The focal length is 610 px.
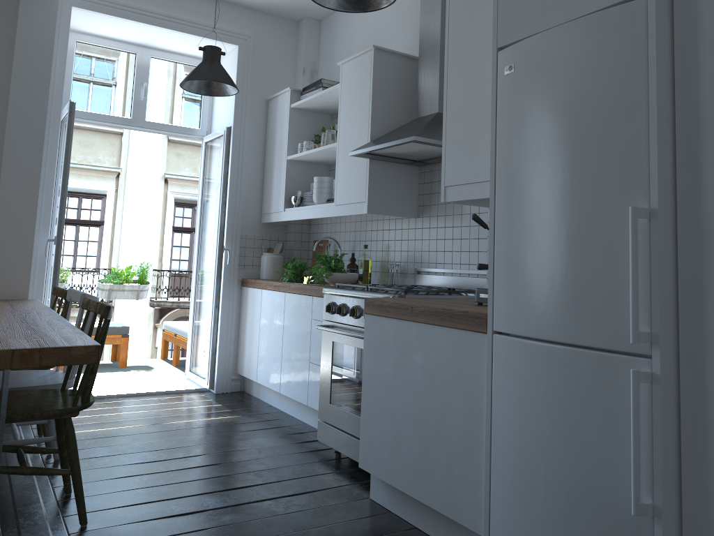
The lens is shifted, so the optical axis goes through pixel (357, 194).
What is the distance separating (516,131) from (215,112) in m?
3.70

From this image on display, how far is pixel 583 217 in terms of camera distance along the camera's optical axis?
1.80 m

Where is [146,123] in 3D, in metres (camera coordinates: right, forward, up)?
(-1.74, 5.05, 0.58)

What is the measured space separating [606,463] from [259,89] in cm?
408

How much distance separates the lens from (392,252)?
13.3 feet

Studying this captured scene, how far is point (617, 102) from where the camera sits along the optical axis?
1.75 m

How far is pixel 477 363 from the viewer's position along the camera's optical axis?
2.14 meters

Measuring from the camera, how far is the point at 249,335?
467 centimetres

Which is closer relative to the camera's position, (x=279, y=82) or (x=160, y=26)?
(x=160, y=26)

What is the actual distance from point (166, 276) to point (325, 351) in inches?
378

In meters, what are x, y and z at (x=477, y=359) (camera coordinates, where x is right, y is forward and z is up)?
(0.42, 2.15, -0.57)

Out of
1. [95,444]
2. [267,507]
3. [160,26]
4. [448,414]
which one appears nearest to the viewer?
[448,414]

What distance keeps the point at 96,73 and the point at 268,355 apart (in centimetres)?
2587

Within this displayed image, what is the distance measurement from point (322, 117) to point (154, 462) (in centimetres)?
278

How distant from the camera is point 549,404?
6.02 feet

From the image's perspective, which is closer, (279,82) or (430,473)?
(430,473)

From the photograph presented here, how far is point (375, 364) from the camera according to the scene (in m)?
2.66

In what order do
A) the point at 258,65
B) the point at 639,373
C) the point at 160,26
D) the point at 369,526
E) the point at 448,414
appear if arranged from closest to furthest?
the point at 639,373
the point at 448,414
the point at 369,526
the point at 160,26
the point at 258,65

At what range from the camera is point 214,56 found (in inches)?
159

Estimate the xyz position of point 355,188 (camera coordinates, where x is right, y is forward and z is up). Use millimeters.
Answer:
(-11, 3820, 37)

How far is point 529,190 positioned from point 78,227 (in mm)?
11690

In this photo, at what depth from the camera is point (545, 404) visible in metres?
1.84
